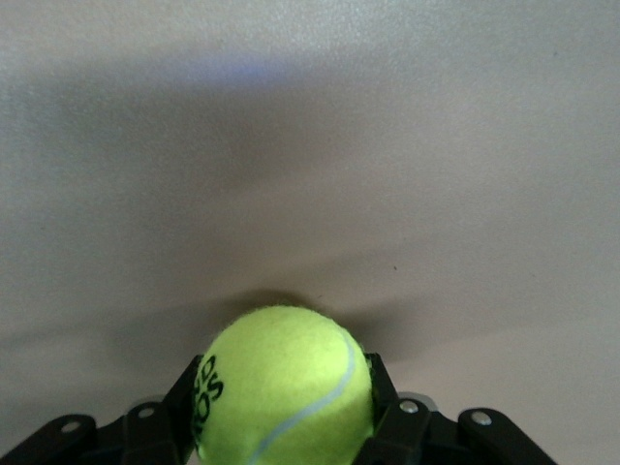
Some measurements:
Am I right that the ball seen at (287, 387) is closer to the camera than the surface at (461, 160), or not? Reply YES or NO.
Answer: YES
Checking: how far is the surface at (50, 441) from my camera right now in inches? Tell me briefly.
Answer: Approximately 3.8 in.
Is the surface at (162, 58) less than 8 in from the camera? Reply YES or NO.
Answer: YES
